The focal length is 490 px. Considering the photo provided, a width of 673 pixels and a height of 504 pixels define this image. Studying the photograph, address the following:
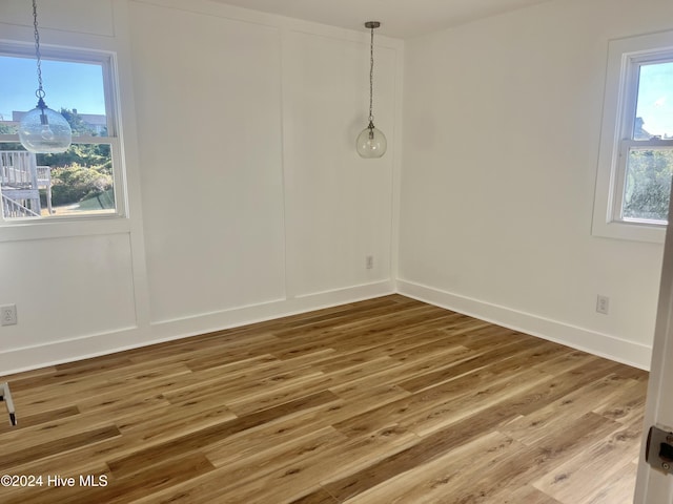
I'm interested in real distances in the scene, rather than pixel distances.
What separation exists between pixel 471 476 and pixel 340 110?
336 cm

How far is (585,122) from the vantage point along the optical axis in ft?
11.5

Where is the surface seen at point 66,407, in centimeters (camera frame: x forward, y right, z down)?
(284, -156, 91)

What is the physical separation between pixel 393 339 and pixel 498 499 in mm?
1888

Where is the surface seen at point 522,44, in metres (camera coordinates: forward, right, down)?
(3.83, 1.45, -1.63)

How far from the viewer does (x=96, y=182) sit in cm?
354

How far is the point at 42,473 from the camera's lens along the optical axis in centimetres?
225

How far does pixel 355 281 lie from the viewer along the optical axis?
496 centimetres

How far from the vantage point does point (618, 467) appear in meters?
2.28

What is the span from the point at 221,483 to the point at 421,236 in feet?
10.9

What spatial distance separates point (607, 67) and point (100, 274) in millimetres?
3839

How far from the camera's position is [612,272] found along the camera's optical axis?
347cm

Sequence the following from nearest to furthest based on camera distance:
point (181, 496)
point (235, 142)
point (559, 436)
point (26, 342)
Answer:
point (181, 496)
point (559, 436)
point (26, 342)
point (235, 142)

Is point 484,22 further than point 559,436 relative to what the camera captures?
Yes

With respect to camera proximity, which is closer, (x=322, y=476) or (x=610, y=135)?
(x=322, y=476)

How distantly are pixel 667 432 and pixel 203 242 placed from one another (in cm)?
369

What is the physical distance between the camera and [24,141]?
2822 mm

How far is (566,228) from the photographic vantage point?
3.70 meters

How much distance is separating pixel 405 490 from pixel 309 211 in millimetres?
2838

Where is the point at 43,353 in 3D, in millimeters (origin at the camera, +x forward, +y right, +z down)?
(3398, -2034, 705)

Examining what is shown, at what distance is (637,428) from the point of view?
257 centimetres

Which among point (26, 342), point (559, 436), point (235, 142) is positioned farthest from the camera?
point (235, 142)
